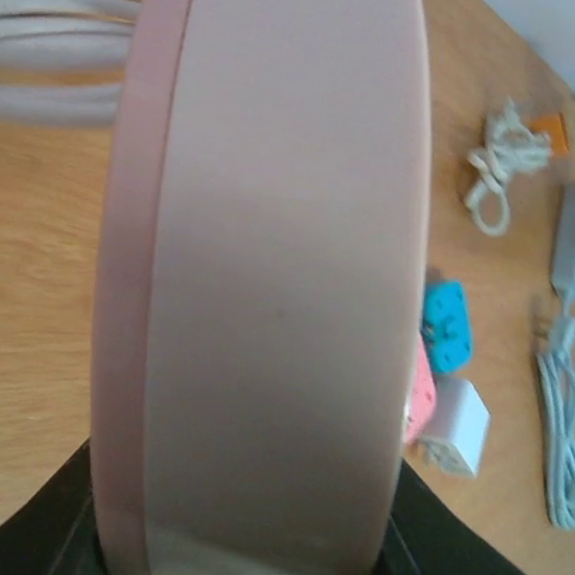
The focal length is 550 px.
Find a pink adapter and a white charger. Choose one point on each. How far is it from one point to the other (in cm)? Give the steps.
Pink adapter: at (260, 281), depth ≈ 5.6 cm
White charger: at (454, 436), depth ≈ 36.7 cm
Offset in the image plane ≈ 19.3 cm
Depth offset = 36.7 - 5.6 = 31.1 cm
Total distance = √(offset in the image plane² + depth offset²) = √(19.3² + 31.1²) = 36.6 cm
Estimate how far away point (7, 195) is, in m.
0.201
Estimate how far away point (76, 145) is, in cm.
22.4
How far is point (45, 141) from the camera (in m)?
0.215
